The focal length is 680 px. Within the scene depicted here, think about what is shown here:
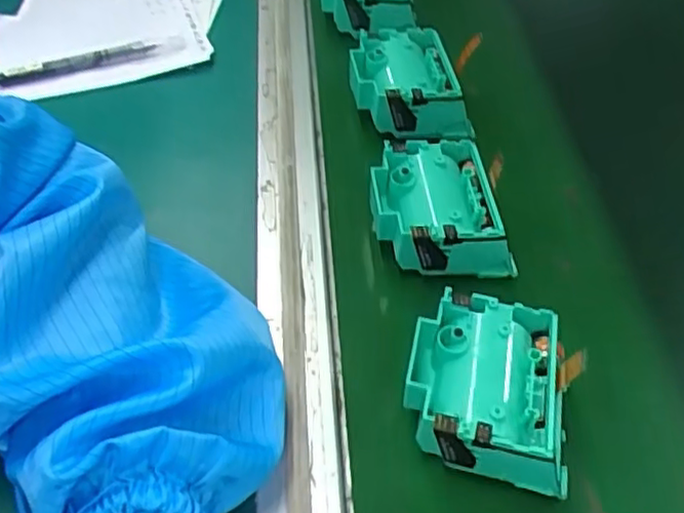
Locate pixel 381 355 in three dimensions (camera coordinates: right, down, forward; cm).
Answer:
(2.4, 5.8, 40.3)

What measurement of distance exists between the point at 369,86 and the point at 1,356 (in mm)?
288

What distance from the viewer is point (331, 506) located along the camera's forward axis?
0.969 feet

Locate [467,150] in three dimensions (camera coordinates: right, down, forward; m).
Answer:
(0.076, -0.064, 0.412)

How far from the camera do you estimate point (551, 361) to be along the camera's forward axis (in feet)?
1.057

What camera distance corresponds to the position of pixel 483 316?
1.065 feet

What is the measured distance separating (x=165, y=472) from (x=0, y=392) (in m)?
0.065

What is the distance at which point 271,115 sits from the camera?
48.0cm

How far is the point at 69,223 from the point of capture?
288mm

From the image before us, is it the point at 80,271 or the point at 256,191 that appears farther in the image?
the point at 256,191

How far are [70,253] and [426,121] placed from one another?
258 mm

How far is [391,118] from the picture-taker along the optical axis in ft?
1.497

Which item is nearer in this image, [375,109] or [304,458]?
[304,458]

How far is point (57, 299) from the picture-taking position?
0.925ft

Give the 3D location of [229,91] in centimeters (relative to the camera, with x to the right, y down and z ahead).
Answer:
(-8.3, -12.1, 50.2)

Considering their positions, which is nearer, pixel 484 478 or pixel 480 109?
pixel 484 478

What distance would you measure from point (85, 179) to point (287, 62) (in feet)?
0.858

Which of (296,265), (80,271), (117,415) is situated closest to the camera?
(117,415)

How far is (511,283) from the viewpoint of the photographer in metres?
0.392

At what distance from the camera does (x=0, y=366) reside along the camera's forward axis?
25.4 centimetres

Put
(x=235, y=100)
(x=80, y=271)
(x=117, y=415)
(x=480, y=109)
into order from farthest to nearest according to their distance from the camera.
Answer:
(x=480, y=109)
(x=235, y=100)
(x=80, y=271)
(x=117, y=415)

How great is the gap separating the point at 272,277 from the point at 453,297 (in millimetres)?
108

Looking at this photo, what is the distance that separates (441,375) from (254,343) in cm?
8.8
